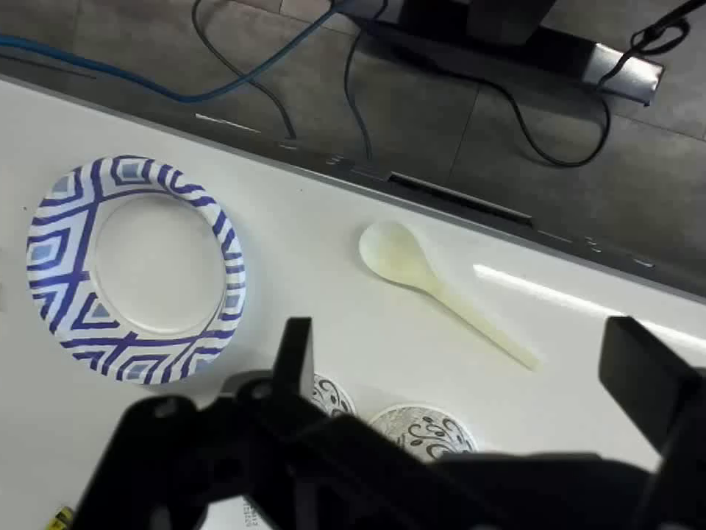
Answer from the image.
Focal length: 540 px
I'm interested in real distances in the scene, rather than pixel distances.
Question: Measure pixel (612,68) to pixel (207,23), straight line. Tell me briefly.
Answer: Looks like 764 millimeters.

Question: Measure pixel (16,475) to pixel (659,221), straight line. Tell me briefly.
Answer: Looks like 1068 millimeters.

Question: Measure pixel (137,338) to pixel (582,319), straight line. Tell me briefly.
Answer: Looks like 301 millimeters.

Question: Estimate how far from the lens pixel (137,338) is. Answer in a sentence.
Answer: It's 382 millimeters away.

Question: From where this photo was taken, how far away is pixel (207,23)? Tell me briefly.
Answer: Close to 1078 millimeters.

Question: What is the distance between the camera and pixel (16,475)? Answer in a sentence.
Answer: It's roughly 441 millimeters from the lens.

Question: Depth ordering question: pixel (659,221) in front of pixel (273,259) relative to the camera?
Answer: no

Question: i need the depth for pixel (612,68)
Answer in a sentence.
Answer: Its depth is about 936 millimeters.

